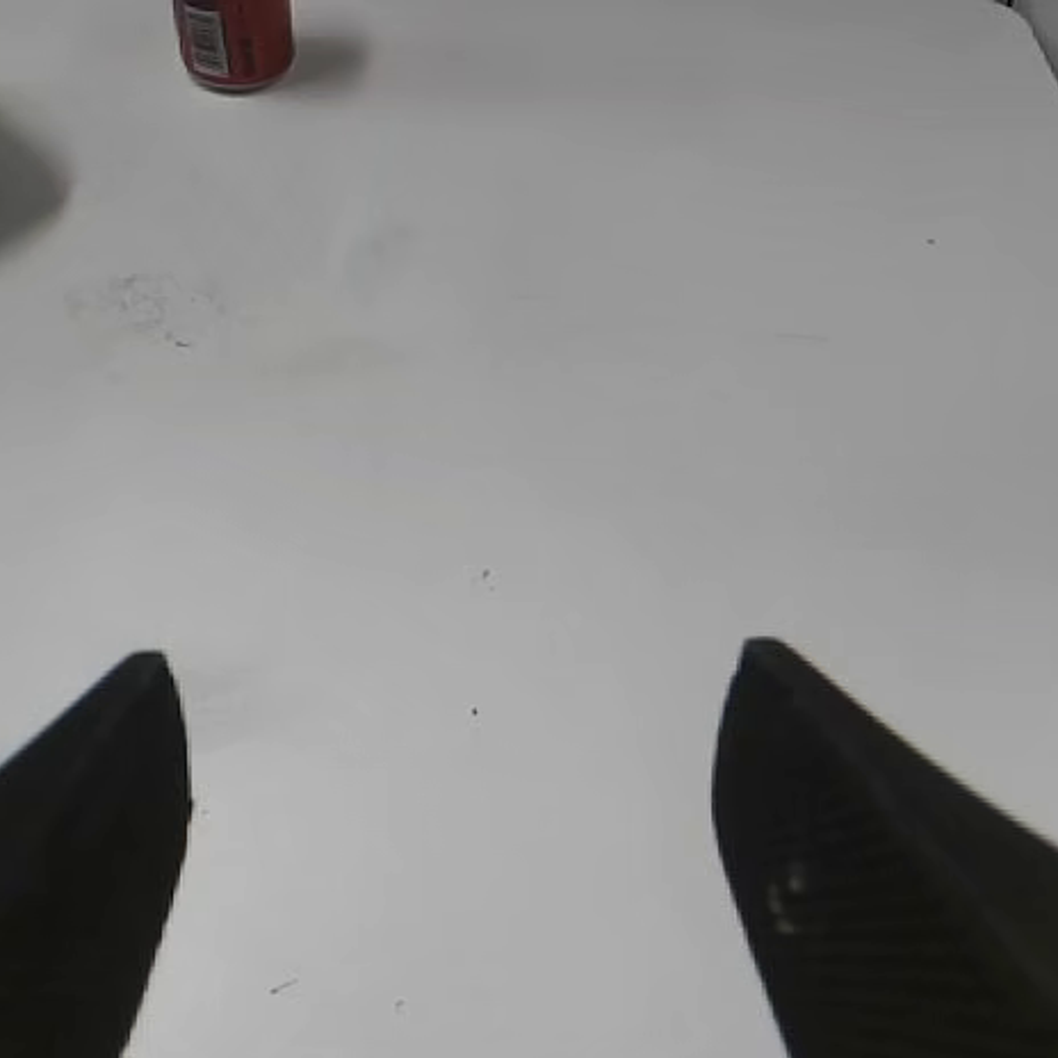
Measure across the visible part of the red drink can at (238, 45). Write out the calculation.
Real span ~ 5.4 cm
Edge pixels: (181, 45), (293, 45)
Apparent span = 293 - 181 = 112 px
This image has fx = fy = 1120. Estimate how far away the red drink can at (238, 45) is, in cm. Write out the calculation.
Depth = focal length * real span / apparent span = 1120 * 5.4 / 112 = 54.0 cm
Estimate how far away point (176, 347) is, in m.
0.45
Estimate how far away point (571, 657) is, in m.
0.37
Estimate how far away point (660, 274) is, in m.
0.49
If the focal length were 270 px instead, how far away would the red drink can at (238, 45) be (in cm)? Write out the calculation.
Depth = focal length * real span / apparent span = 270 * 5.4 / 112 = 13.0 cm
